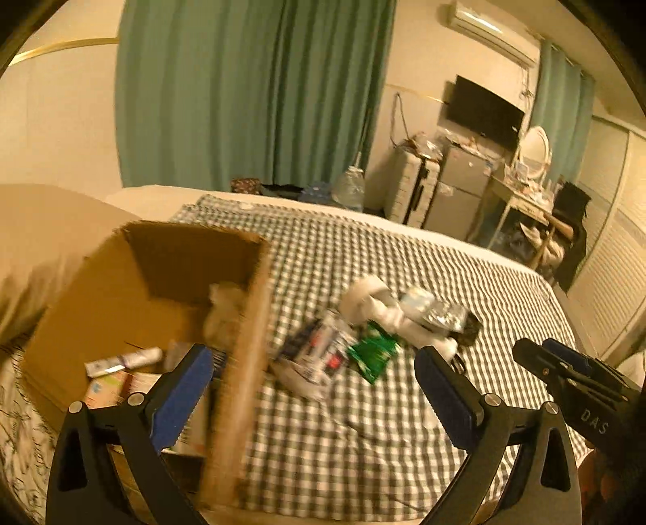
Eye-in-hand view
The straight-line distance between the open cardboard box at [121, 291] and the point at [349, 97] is 208 centimeters.
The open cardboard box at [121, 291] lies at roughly 28 centimeters from the camera.
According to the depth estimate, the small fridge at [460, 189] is 152 centimeters from the camera.
